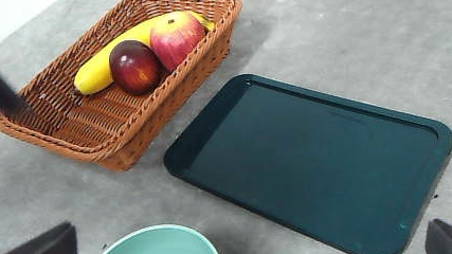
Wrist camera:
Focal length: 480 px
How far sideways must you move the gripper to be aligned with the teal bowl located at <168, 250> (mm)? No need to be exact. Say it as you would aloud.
sixty-nine millimetres to the left
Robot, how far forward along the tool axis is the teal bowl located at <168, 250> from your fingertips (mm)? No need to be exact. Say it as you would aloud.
two hundred thirty millimetres
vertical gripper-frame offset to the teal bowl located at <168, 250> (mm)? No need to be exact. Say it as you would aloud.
one hundred seventy-four millimetres down
